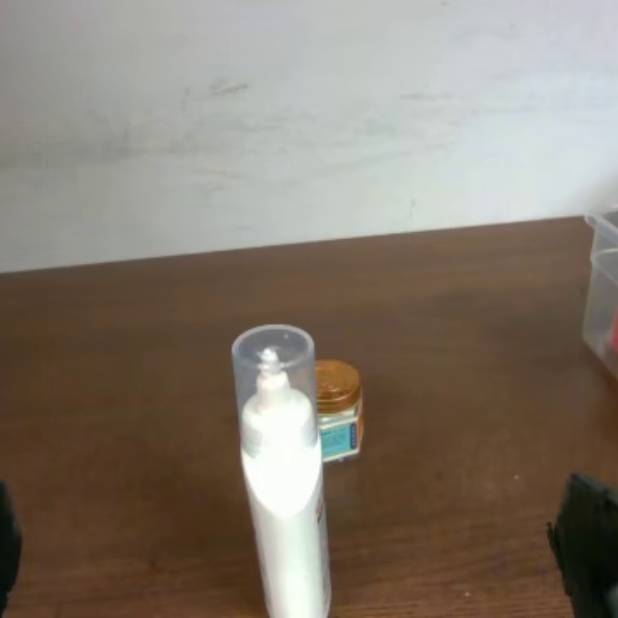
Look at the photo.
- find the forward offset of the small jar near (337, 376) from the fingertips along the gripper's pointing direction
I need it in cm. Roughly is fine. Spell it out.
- twenty centimetres
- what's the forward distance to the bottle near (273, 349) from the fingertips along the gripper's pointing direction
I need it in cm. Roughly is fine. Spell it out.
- ten centimetres
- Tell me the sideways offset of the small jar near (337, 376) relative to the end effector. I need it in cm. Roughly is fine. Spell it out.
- right: three centimetres
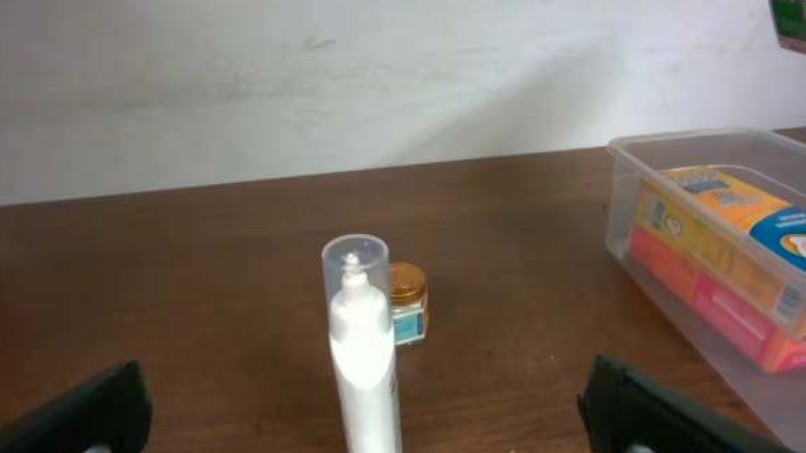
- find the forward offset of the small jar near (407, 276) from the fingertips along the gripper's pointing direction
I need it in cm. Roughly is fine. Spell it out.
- twenty centimetres
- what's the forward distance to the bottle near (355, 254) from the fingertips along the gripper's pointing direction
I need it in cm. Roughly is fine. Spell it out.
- ten centimetres
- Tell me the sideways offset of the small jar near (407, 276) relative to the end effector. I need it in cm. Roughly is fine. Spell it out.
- right: three centimetres
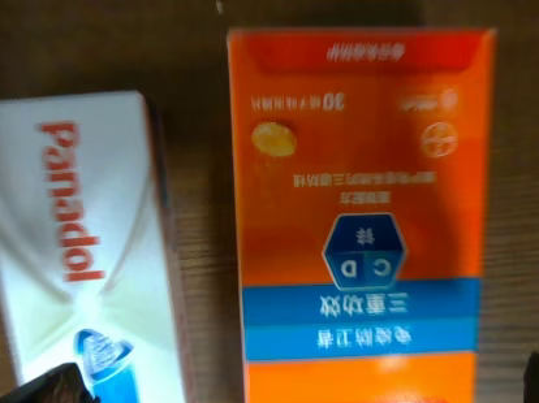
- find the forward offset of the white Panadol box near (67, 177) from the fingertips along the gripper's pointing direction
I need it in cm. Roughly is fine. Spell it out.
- five centimetres
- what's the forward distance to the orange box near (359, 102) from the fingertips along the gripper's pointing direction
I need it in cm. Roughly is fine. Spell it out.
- four centimetres
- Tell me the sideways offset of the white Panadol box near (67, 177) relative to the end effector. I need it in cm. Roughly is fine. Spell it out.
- left: six centimetres
